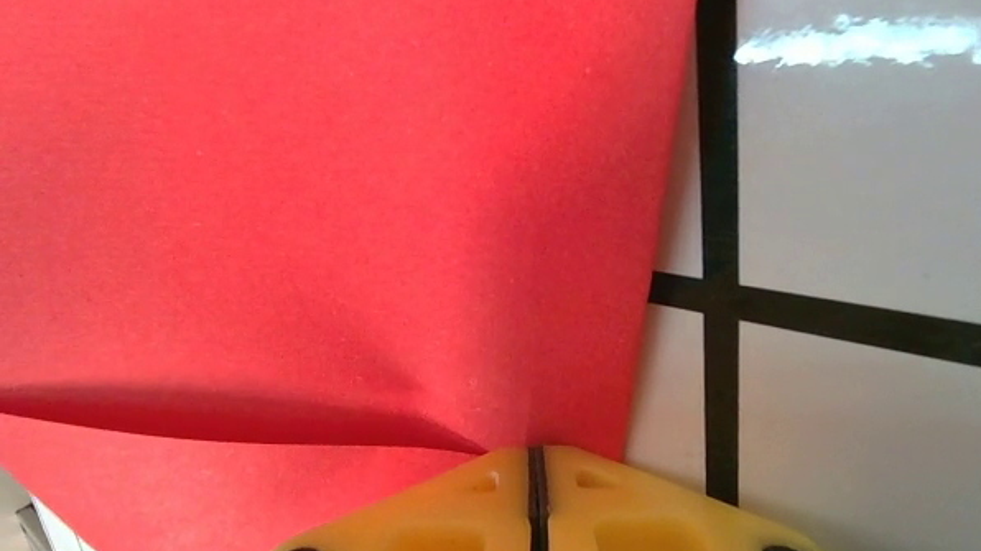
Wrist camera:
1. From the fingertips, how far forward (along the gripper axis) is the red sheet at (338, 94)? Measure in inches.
About 0.5 inches.
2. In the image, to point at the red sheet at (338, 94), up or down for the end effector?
Up.
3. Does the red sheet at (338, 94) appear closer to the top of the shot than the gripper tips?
Yes.
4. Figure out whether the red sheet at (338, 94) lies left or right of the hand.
Left.
